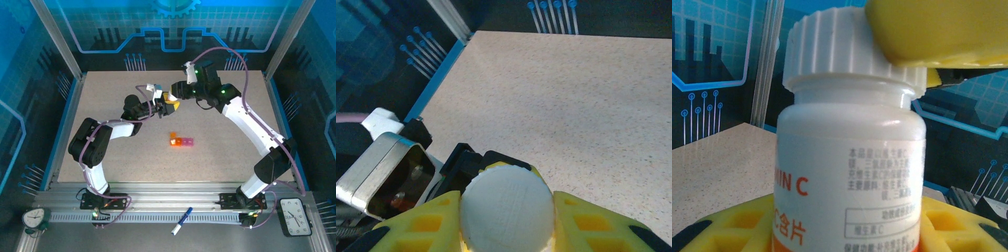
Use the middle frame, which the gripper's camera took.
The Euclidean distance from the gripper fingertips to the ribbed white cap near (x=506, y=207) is 1.2 cm.
